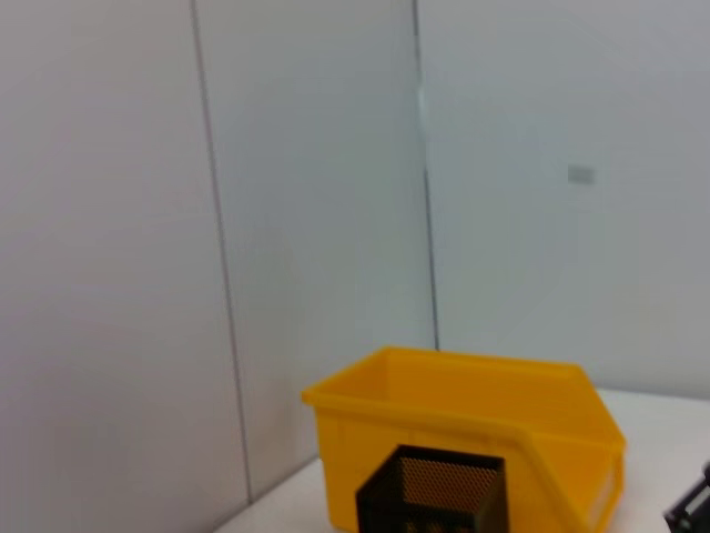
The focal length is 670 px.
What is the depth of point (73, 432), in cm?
46.9
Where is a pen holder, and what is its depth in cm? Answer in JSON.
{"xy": [432, 494], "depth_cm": 44.0}
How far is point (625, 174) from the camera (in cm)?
78.8
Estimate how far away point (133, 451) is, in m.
0.51
